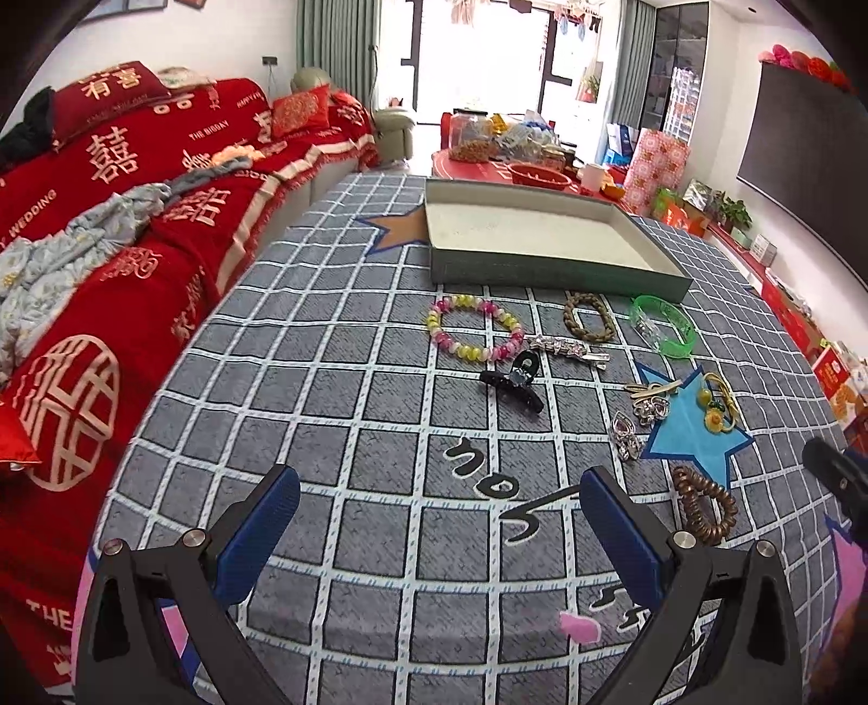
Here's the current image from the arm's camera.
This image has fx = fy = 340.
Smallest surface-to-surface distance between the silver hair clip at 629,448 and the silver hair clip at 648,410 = 1 centimetre
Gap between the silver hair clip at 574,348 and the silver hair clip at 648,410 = 4 centimetres
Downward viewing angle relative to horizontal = 45°
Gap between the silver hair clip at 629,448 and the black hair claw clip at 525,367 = 5 centimetres
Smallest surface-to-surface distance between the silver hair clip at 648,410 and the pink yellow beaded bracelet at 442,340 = 9 centimetres
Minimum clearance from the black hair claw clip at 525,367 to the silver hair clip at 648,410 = 7 centimetres
